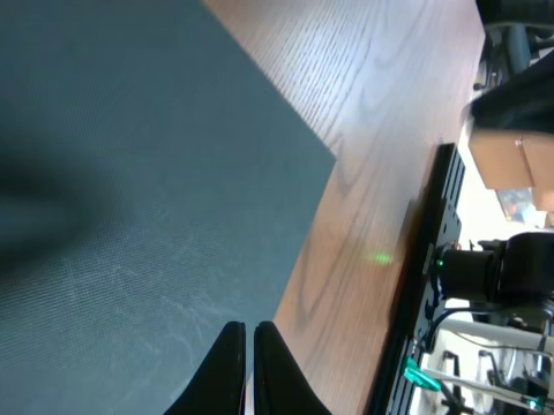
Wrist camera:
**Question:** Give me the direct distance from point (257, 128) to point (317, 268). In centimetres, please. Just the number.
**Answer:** 20.7

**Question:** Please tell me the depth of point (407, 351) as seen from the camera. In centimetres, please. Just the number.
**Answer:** 44.8

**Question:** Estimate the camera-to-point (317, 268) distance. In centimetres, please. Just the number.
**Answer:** 35.7

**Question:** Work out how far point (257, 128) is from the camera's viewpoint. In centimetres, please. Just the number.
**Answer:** 17.8

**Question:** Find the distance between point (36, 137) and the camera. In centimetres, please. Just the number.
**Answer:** 11.1

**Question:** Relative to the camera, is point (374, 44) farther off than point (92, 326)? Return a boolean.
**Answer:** True

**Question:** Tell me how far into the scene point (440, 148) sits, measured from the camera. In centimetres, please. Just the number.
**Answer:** 58.5

